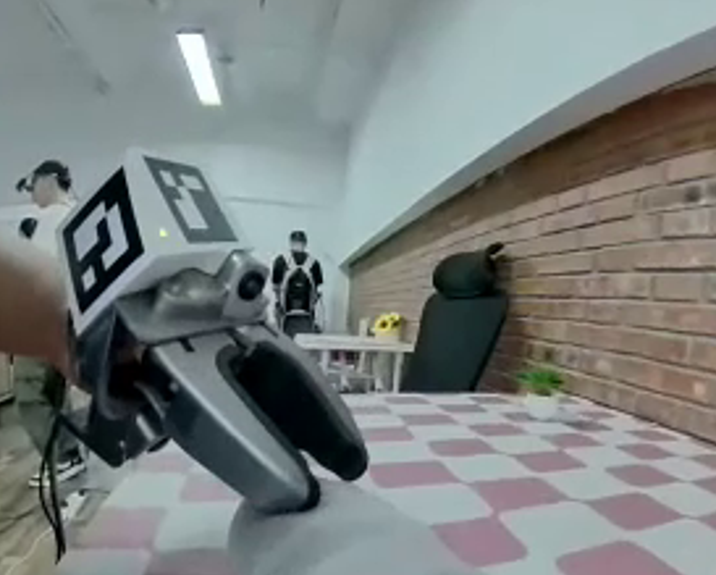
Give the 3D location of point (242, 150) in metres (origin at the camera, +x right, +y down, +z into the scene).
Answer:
(-1.247, -1.476, 4.550)

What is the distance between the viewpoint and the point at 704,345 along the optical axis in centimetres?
50.9

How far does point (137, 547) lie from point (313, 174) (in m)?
4.624

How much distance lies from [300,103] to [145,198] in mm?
4842

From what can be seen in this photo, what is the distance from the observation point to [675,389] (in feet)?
1.789

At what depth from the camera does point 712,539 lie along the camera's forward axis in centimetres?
18.9

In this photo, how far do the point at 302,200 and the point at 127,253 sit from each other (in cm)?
455.0

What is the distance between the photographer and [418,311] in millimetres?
2150

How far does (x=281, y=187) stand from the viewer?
459.3 centimetres

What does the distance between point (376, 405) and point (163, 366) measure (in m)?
0.537

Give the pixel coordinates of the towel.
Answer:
(371, 550)

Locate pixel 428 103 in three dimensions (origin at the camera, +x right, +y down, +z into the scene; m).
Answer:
(0.296, -0.885, 1.931)

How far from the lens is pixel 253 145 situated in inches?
179.42

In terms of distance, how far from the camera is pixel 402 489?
32.9 centimetres

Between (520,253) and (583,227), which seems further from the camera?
(520,253)

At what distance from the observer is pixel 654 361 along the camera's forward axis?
24.00 inches

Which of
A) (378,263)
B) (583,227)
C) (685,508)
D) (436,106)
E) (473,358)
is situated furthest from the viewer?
(378,263)

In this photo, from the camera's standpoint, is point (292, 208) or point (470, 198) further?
point (292, 208)
